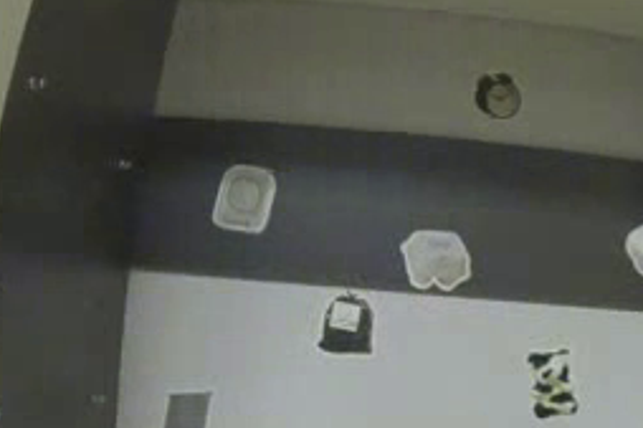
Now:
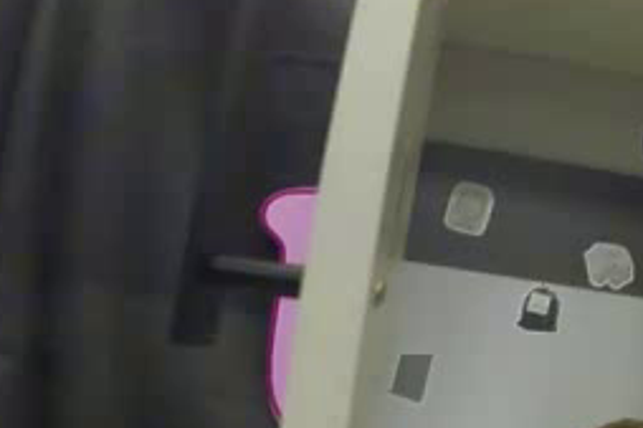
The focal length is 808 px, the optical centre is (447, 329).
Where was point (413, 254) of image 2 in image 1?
[169, 260]
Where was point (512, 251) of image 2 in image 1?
[306, 251]
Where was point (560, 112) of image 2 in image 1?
[358, 66]
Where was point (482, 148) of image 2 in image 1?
[258, 120]
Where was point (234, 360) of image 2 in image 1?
hidden
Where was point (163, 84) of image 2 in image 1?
out of view
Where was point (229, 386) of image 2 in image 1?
out of view
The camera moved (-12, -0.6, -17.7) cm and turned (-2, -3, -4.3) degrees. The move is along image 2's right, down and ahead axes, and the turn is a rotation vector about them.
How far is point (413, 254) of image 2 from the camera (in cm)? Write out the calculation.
Match in image 1: (169, 260)
Lens distortion: too large to triangulate
Depth: about 69.6 cm
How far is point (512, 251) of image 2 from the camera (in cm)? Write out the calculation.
Match in image 1: (306, 251)
Lens distortion: too large to triangulate
Depth: about 70.2 cm
